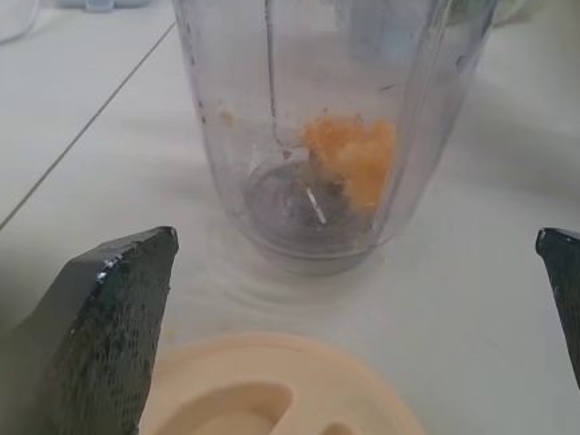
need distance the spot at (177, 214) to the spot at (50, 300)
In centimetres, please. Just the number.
22.9
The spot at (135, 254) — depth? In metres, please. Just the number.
0.082
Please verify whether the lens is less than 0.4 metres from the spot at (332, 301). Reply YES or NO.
YES
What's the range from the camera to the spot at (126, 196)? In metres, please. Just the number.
0.302
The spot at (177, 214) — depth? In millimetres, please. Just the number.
294
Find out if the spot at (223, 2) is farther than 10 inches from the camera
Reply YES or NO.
NO
